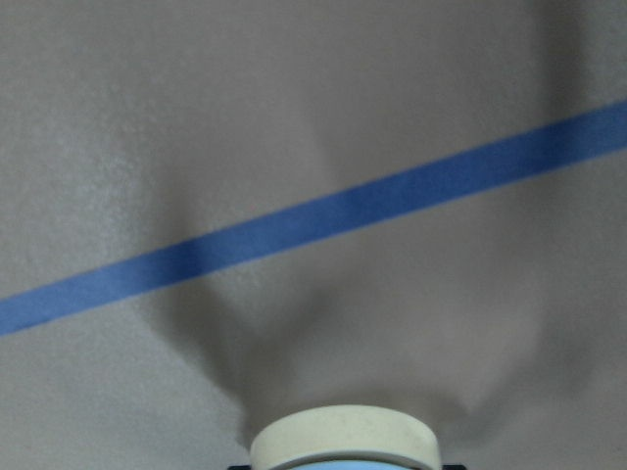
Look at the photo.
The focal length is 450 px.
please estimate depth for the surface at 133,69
~0.073 metres
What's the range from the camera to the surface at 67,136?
~0.080 metres
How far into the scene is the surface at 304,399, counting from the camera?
~0.134 metres
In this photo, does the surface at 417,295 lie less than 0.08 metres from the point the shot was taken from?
No
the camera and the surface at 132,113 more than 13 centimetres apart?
No
